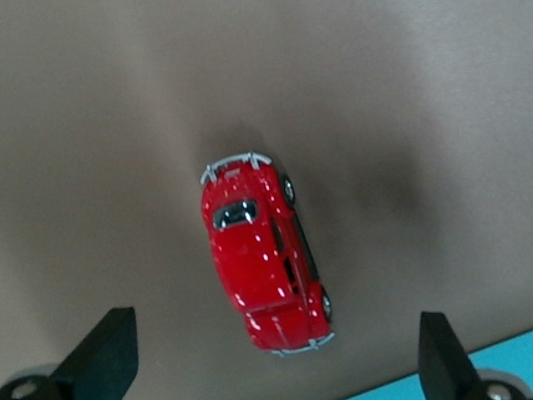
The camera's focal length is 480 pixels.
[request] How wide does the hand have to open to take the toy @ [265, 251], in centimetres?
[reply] 4.6
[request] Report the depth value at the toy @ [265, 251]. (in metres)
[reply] 0.226
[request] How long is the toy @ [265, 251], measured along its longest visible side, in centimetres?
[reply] 10.6
